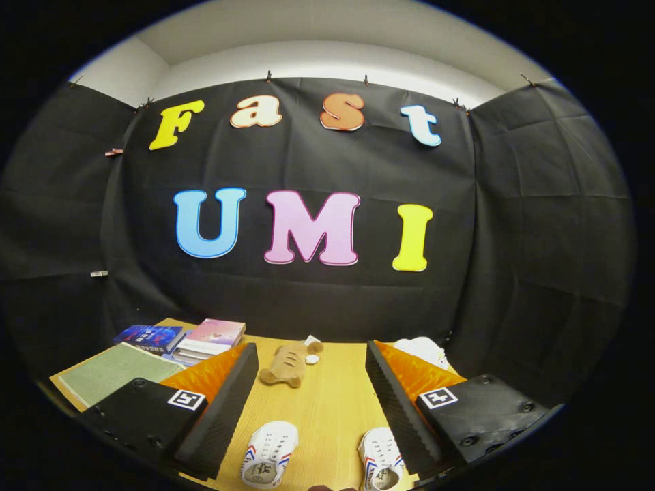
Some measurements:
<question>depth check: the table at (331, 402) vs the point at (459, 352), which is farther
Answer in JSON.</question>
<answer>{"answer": "point at (459, 352)"}</answer>
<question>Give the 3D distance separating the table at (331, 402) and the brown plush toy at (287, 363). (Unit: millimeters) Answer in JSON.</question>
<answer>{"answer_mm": 174}</answer>
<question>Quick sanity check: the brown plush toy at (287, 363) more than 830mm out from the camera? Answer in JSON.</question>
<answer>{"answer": false}</answer>
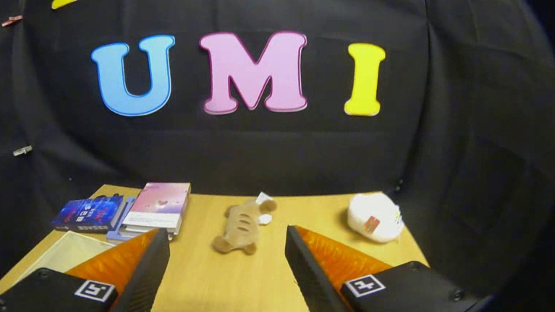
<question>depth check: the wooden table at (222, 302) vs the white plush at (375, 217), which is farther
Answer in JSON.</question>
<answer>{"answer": "white plush"}</answer>
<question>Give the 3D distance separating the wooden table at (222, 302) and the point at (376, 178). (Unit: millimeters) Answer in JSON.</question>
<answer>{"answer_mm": 826}</answer>
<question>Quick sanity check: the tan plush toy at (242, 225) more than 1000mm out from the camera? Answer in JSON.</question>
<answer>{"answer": false}</answer>
